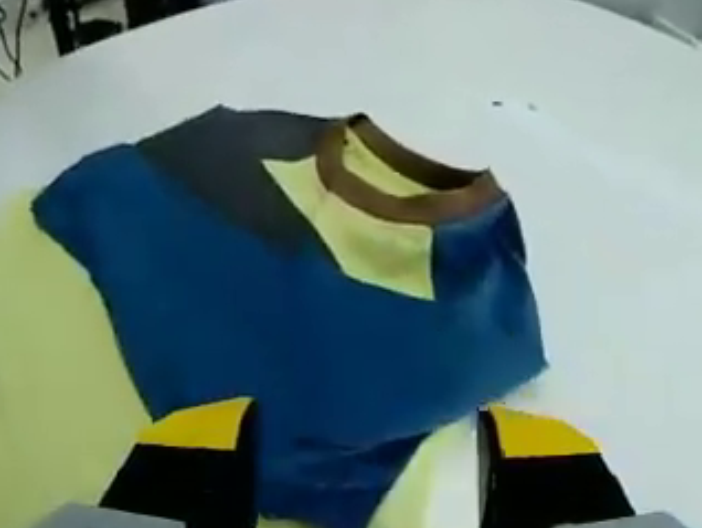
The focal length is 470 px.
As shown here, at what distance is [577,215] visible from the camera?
29.3 cm

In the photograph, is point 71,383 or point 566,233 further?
point 566,233

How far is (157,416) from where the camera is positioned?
187 mm

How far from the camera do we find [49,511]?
0.492ft

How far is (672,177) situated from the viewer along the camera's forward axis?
13.02 inches

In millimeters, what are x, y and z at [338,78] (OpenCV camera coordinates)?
(-12, -178, 425)

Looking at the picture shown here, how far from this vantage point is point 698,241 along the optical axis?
276mm

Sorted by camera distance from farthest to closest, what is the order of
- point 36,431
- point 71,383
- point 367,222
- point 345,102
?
point 345,102, point 367,222, point 71,383, point 36,431

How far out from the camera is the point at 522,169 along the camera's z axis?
32.9 cm

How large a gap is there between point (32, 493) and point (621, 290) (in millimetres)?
325

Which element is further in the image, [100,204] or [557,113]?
[557,113]

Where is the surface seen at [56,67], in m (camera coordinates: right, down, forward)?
(-0.376, -0.233, 0.466)

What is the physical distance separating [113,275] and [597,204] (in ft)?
1.04

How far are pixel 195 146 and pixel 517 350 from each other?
0.831 feet

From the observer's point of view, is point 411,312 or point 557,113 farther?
point 557,113

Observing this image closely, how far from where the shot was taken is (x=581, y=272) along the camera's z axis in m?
0.26

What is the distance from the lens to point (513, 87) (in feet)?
1.41

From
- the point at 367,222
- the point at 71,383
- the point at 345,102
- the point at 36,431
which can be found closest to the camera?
the point at 36,431

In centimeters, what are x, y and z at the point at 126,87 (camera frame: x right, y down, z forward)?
(-23.2, -17.4, 41.6)

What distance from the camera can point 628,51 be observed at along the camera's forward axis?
55.7 cm

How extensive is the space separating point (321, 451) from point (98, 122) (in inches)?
13.96

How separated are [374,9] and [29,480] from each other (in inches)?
26.16

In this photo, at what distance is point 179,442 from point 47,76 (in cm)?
55.5
